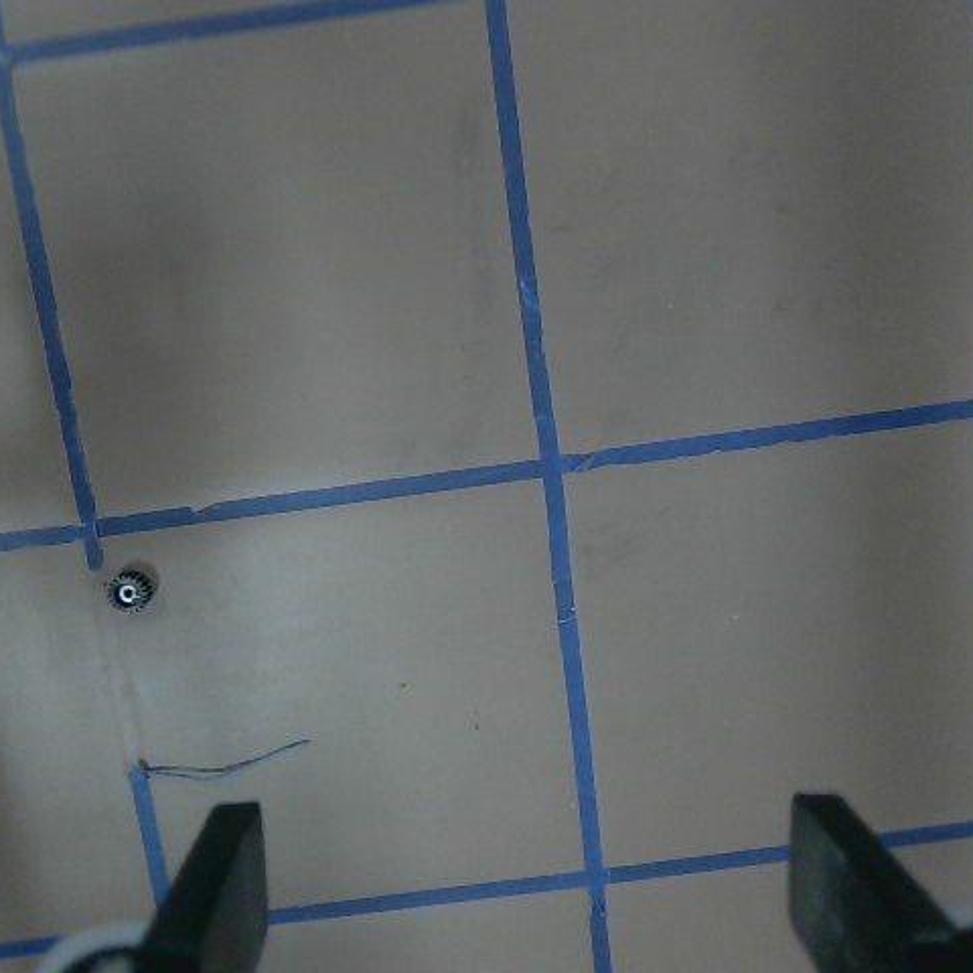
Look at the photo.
How much left-right adjustment before the fingers are lined up with the small dark gear?
=> left: 18.4 centimetres
